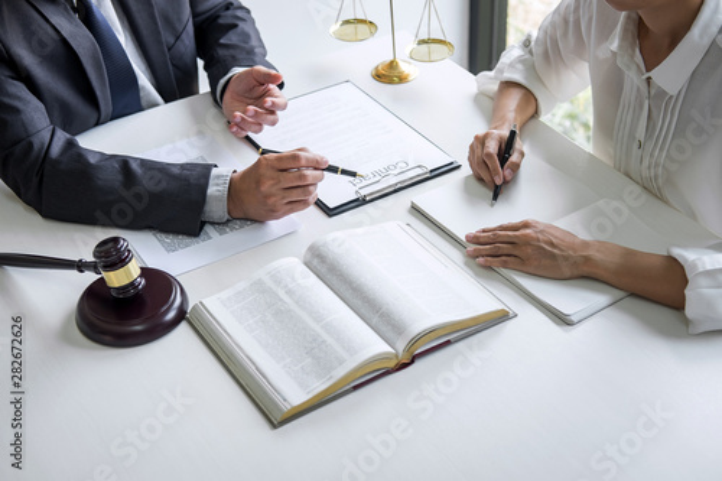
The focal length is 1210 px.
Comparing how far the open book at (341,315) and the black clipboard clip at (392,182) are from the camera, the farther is the black clipboard clip.
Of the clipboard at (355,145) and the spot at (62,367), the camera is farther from the clipboard at (355,145).
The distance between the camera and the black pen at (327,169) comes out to 5.1 ft.
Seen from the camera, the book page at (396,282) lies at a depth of 4.4 ft.
